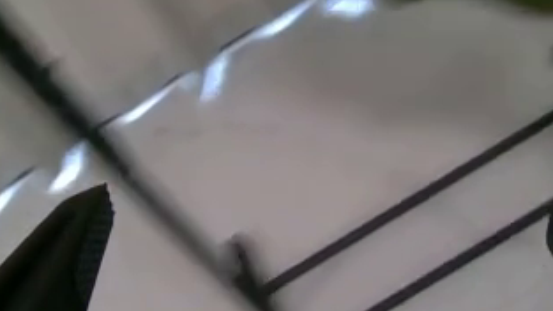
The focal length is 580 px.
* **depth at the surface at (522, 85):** 107 centimeters.
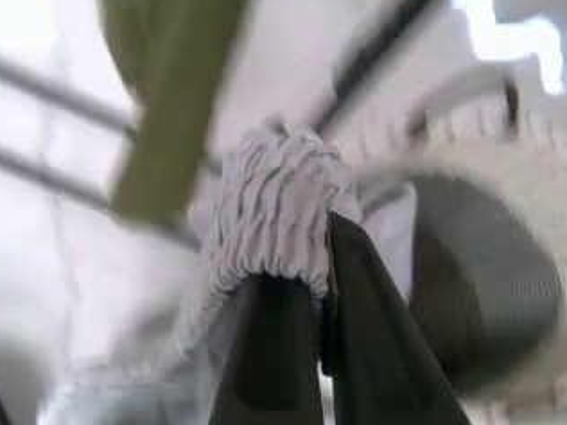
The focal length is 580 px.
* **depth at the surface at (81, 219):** 93 centimeters.
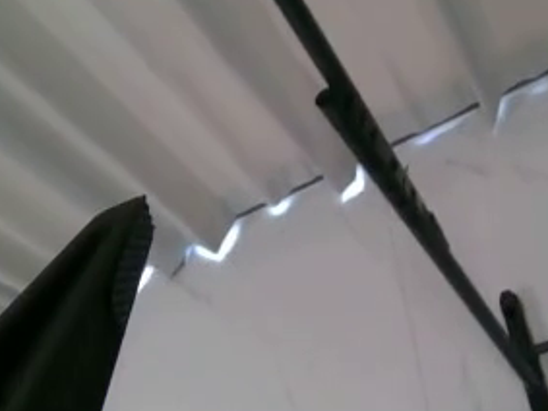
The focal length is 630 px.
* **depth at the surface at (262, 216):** 170 centimeters.
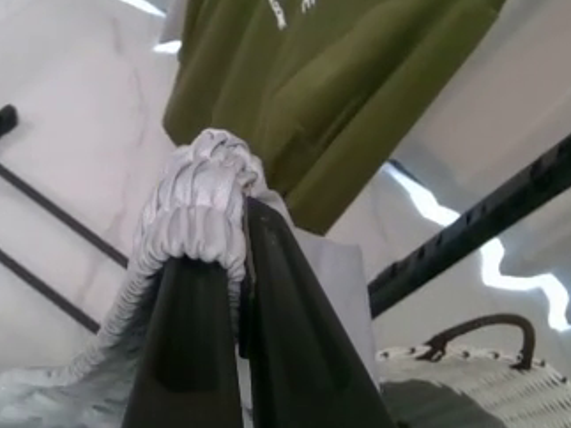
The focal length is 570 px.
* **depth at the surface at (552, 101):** 126 centimeters.
